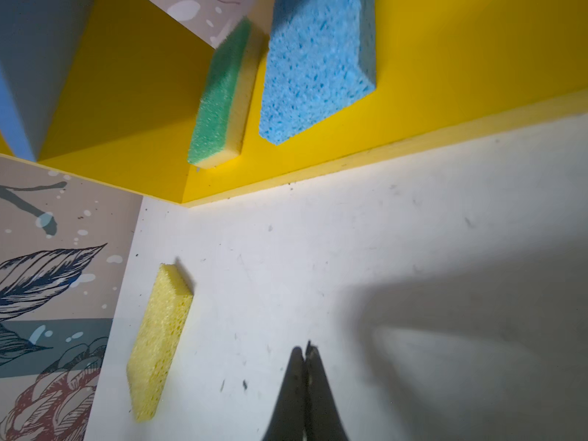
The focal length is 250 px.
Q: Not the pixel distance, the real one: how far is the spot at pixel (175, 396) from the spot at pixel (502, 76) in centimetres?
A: 29.4 cm.
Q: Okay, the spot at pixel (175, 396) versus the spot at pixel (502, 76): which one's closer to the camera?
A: The spot at pixel (502, 76).
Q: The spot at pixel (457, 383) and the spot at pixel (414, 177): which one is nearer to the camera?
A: The spot at pixel (457, 383).
